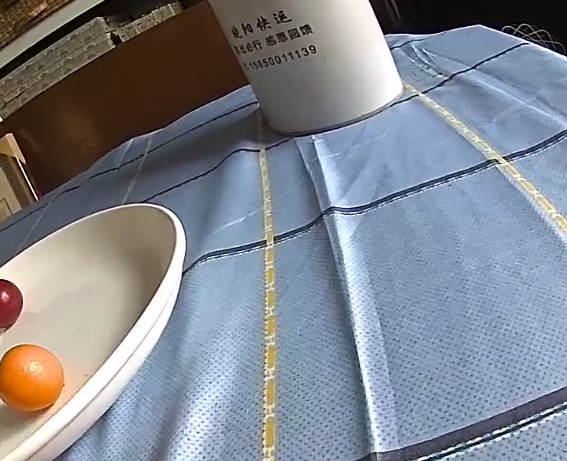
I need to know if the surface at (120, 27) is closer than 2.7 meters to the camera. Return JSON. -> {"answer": true}
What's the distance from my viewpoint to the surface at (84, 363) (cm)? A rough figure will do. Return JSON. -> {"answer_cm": 24}
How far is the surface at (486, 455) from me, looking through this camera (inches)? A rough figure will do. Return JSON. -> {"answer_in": 5}
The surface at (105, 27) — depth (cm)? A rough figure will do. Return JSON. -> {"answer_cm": 115}
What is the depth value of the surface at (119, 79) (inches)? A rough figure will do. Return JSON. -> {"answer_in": 46}
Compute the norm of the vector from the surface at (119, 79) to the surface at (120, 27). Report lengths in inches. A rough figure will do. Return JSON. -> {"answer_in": 6}
